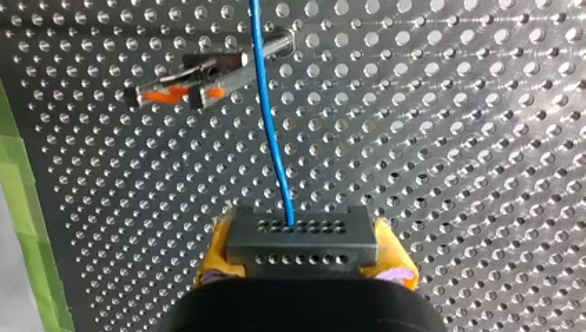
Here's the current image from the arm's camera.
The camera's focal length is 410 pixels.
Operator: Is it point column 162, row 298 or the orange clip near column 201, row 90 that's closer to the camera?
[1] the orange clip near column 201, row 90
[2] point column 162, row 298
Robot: [1] the orange clip near column 201, row 90
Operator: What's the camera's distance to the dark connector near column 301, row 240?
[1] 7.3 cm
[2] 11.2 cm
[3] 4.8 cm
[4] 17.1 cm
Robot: [2] 11.2 cm
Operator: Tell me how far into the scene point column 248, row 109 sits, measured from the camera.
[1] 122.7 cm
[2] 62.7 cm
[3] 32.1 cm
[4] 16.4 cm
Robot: [3] 32.1 cm
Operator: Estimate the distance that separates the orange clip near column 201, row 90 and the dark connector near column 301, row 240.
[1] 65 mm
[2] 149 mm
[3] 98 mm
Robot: [1] 65 mm
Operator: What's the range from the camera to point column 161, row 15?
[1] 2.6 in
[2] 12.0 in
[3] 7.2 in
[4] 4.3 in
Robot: [2] 12.0 in
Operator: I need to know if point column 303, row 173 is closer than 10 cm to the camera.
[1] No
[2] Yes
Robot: [1] No
